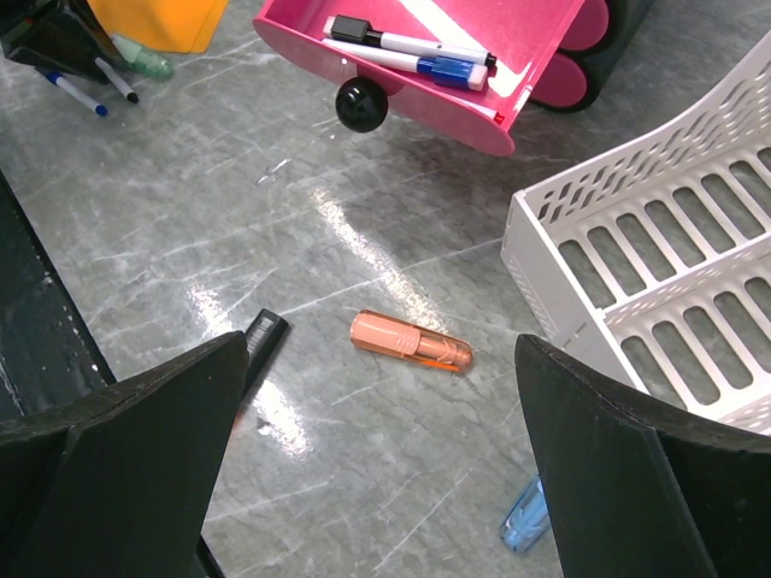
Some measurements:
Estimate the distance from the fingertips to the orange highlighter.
approx. 18.0 cm

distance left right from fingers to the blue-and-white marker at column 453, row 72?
right: 3.7 cm

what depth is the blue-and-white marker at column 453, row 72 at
approx. 26.7 cm

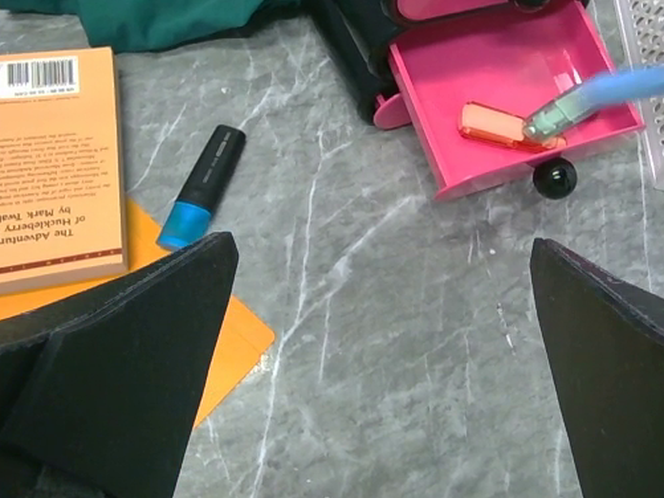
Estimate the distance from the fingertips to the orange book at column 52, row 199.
approx. 29.8 cm

